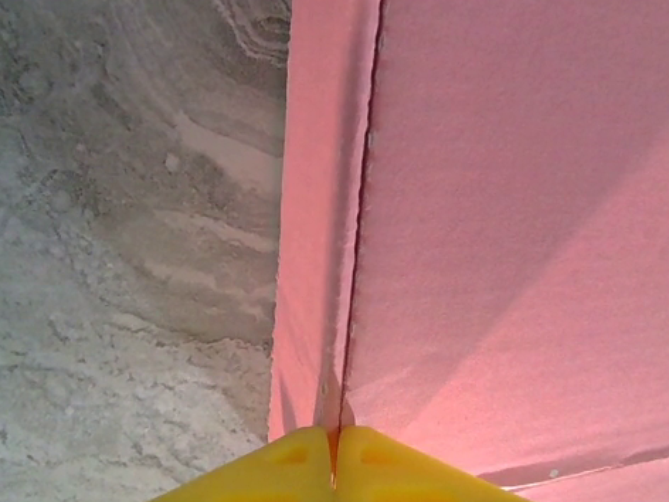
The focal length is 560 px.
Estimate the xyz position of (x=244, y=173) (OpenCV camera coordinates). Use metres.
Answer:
(-0.017, -0.014, 0.102)

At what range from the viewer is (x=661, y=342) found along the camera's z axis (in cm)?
14.8

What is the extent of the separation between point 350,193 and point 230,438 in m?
0.06

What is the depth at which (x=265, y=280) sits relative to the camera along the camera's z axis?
11.0 cm

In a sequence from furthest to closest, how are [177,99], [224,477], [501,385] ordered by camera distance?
[501,385]
[177,99]
[224,477]

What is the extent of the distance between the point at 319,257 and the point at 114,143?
0.04 metres

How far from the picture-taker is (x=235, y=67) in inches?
3.77

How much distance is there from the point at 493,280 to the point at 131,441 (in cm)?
8.1

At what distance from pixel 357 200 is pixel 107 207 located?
0.142 feet

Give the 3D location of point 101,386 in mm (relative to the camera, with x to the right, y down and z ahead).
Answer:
(-44, 26, 104)

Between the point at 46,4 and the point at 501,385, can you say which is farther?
the point at 501,385

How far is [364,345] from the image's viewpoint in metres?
0.11

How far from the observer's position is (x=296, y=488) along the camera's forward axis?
0.230 ft

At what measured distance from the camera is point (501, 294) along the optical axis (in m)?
0.12

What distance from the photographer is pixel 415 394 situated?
0.399ft

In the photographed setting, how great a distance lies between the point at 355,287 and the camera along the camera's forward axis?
104 mm

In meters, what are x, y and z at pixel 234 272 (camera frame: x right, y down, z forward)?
(-0.019, 0.004, 0.107)

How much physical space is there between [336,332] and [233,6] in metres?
0.06

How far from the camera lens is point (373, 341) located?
111 millimetres

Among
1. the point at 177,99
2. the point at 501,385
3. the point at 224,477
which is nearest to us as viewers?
the point at 224,477

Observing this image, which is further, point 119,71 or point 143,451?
point 143,451

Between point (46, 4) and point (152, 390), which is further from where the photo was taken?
point (152, 390)

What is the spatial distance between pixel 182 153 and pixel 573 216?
8.0 centimetres
